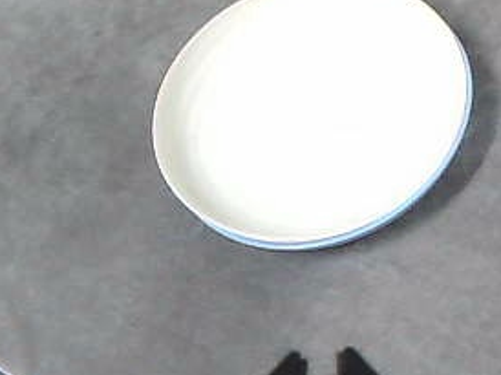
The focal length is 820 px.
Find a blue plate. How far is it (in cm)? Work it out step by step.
Location: (459, 119)
Edges: (202, 220), (422, 0)
Size in the image = sqrt((422 - 202)^2 + (220 - 0)^2) = 311 px
Real size: about 19.7 cm
Distance from the camera = focal length * real size / size in the image = 820 * 19.7 / 311 = 51.9 cm
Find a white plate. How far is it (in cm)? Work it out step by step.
Location: (308, 107)
Edges: (203, 220), (423, 1)
Size in the image = sqrt((423 - 203)^2 + (220 - 1)^2) = 310 px
Real size: about 19.7 cm
Distance from the camera = focal length * real size / size in the image = 820 * 19.7 / 310 = 52.1 cm
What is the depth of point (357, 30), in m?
0.55
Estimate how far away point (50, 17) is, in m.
0.68
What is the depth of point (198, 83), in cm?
56.5
